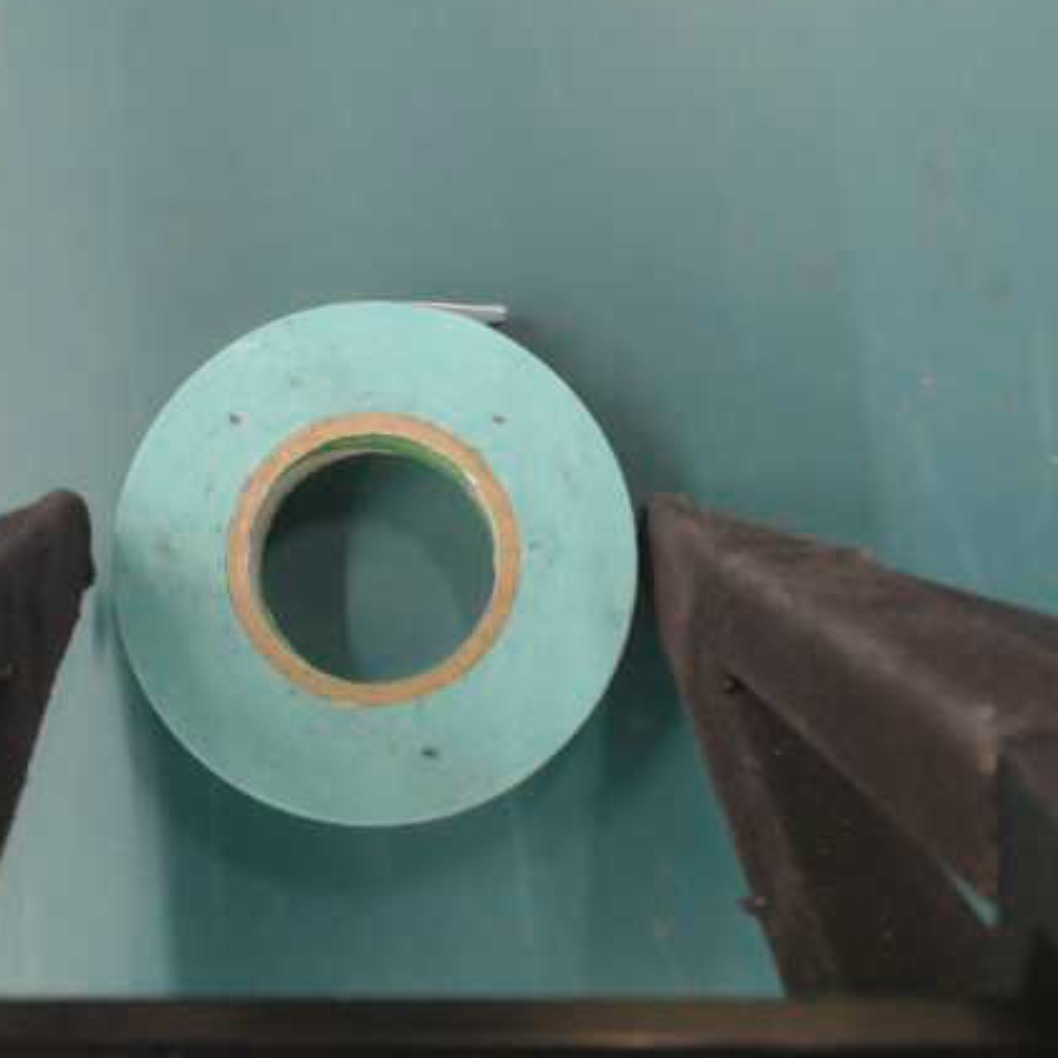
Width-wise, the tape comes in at 53 millimeters.
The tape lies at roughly 170 millimeters from the camera.
